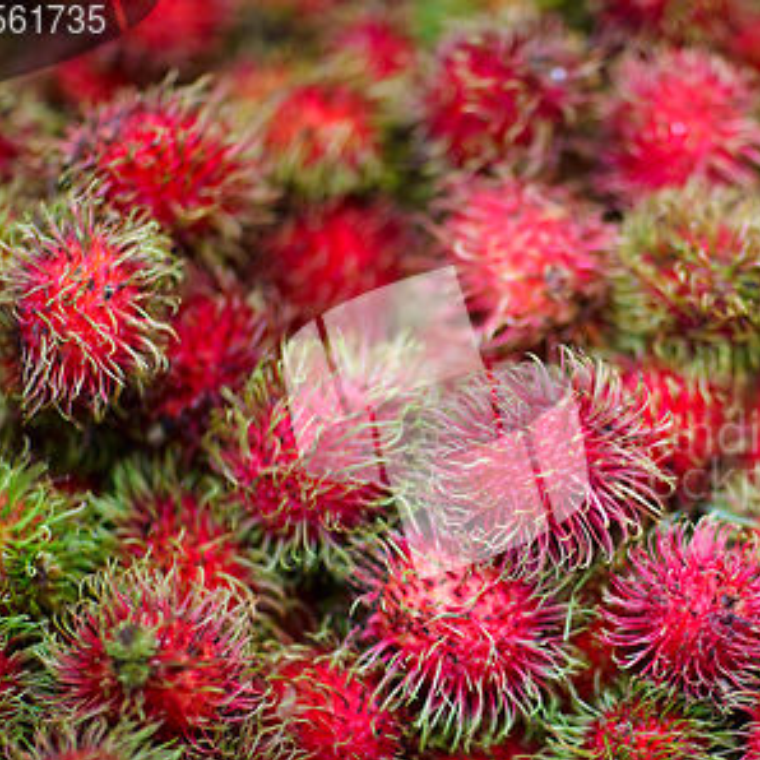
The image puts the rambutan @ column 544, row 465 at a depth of 13.9 inches.
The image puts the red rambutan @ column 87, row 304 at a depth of 14.1 inches.
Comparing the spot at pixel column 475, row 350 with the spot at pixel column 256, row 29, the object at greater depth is the spot at pixel column 256, row 29.
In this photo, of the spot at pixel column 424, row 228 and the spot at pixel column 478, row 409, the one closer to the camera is the spot at pixel column 478, row 409.
